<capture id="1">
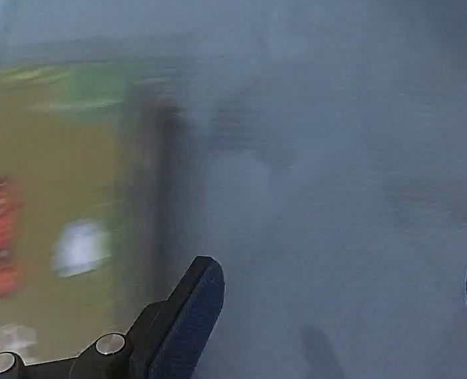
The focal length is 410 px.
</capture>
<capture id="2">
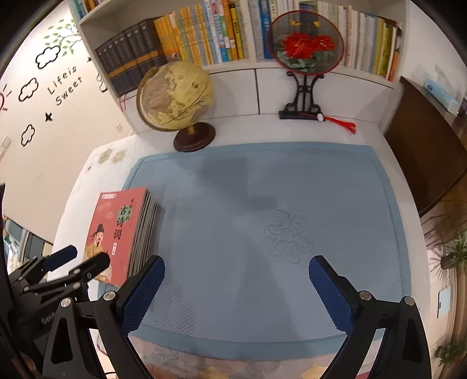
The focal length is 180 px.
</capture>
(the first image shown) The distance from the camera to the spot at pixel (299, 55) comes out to 7.4 inches.
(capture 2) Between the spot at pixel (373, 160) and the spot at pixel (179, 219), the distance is 21.4 inches.
